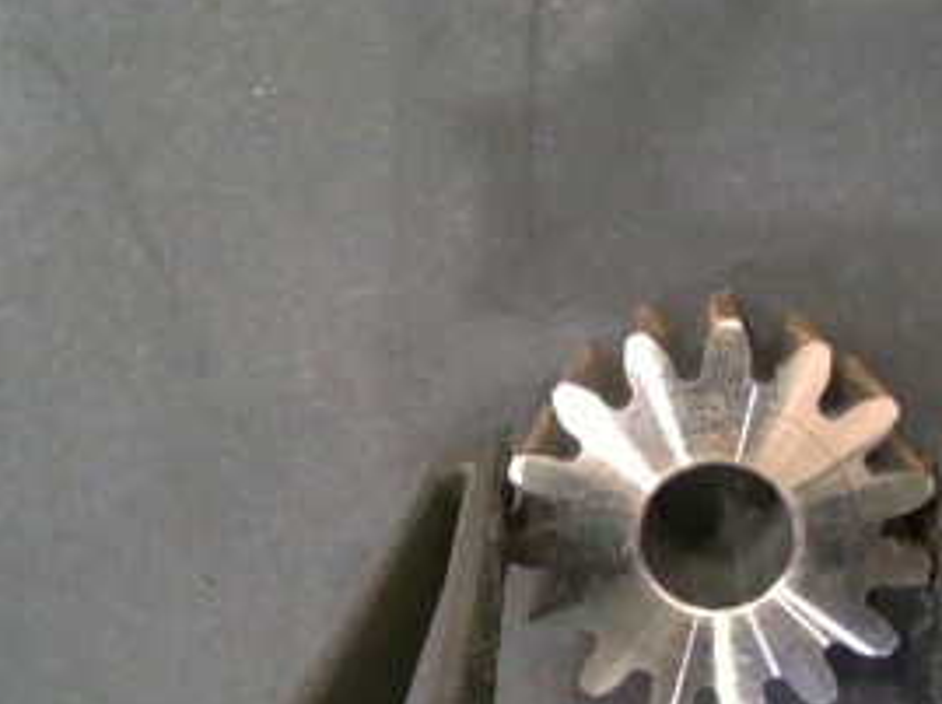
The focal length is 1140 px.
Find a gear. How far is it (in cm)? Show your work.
Location: (726, 492)
Edges: (558, 616), (895, 407)
Size in pixels = √((895 − 558)² + (616 − 407)²) = 397 px
Actual size ≈ 4.0 cm
Depth = focal length × actual size / size in pixels = 1140 × 4.0 / 397 = 11.5 cm
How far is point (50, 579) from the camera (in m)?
0.14
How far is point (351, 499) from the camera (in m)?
0.14
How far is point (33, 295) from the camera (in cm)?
13.1
